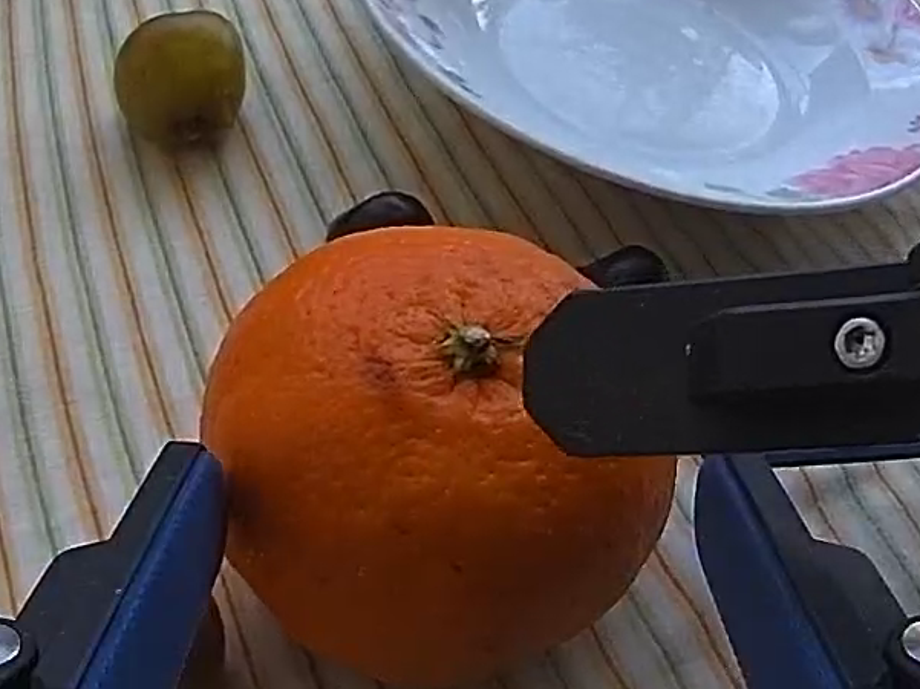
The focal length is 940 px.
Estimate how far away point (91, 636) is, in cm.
7.9
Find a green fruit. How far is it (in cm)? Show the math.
Position in the image: (178, 65)
Edges: (179, 13), (179, 144)
Span in pixels = 144 - 13 = 131 px
Actual span ≈ 3.1 cm
Depth = focal length × actual span / span in pixels = 940 × 3.1 / 131 = 22.2 cm
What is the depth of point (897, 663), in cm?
7.3
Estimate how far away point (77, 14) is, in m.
0.255
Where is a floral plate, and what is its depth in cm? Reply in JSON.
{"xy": [654, 23], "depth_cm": 28.6}
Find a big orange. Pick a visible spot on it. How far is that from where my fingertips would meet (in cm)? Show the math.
Where the fingertips would meet: at (461, 461), depth ≈ 13.1 cm
Big orange: at (407, 521), depth ≈ 11.2 cm
Ahead = object depth - fingertip depth = 11.2 - 13.1 = -1.9 cm
Right of the fingertips ≈ -0.7 cm
Down from the fingertips ≈ 0.3 cm
Straight-line distance = √(ahead² + right² + down²) = √((-1.9)² + (-0.7)² + 0.3²) = 2.0 cm
